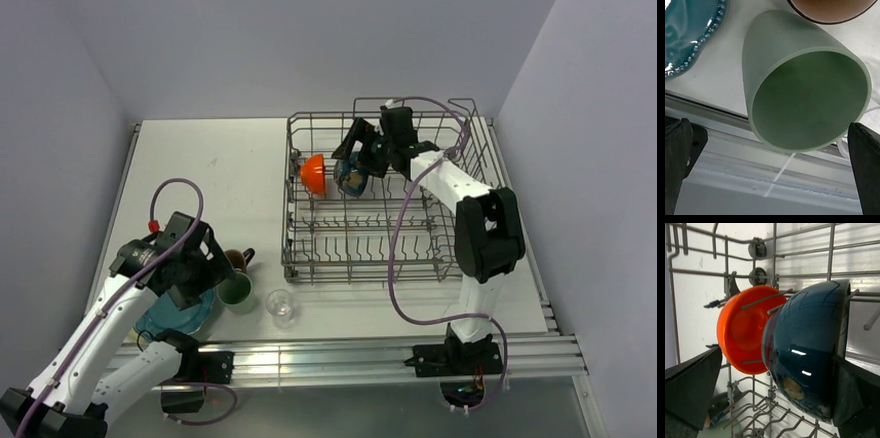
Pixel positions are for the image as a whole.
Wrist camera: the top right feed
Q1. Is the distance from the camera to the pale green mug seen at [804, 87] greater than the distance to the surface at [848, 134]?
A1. Yes

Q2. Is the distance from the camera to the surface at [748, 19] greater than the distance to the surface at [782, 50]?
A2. Yes

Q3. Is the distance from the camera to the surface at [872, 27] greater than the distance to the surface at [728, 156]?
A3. No

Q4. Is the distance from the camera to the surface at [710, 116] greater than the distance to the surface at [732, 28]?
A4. Yes

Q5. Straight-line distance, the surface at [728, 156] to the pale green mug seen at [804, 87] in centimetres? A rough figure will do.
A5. From the surface at [728, 156] to the pale green mug seen at [804, 87] it is 14 centimeters.

